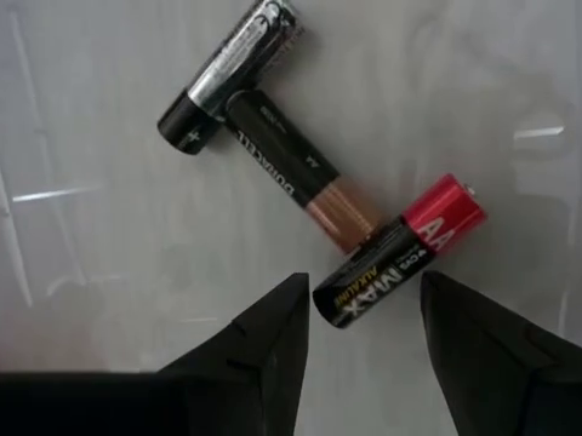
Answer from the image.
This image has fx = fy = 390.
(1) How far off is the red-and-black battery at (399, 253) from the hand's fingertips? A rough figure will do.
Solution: 2 cm
